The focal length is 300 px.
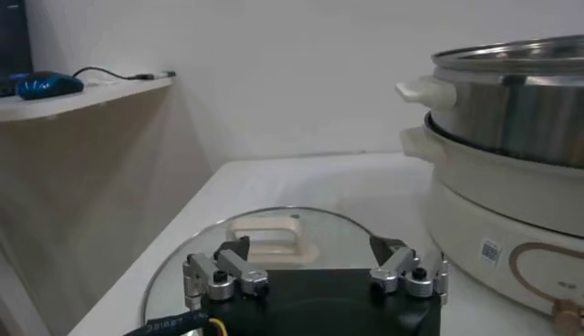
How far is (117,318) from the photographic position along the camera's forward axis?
1.040 feet

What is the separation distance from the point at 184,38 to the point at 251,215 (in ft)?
1.417

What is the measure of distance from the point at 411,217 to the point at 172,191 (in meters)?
0.598

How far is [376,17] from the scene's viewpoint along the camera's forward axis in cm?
58.5

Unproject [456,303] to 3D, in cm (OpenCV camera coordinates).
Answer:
(15.8, 12.9, 28.9)

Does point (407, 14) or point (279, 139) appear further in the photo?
point (279, 139)

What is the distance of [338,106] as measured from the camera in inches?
25.93

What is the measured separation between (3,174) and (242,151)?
26.94 inches

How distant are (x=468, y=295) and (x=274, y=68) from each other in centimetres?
53.9

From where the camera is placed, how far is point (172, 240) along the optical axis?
0.442 metres

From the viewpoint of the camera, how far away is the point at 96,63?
0.692 m

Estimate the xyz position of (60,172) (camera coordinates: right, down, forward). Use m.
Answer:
(-0.626, 0.003, 0.793)

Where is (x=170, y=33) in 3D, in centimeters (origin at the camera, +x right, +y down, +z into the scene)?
(-27.2, -29.9, 64.9)

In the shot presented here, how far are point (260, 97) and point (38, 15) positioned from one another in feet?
1.759

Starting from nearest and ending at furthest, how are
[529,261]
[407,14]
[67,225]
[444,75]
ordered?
[529,261]
[444,75]
[407,14]
[67,225]

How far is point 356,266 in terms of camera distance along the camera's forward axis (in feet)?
1.140

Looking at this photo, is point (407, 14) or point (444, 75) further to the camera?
point (407, 14)

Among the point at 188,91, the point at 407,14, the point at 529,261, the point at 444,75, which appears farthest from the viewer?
the point at 188,91

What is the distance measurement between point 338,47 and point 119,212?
0.708 m

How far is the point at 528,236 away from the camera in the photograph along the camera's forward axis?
0.246m

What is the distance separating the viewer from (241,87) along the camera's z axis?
67.1 cm

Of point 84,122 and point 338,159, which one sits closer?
point 338,159

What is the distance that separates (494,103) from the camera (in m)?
0.237
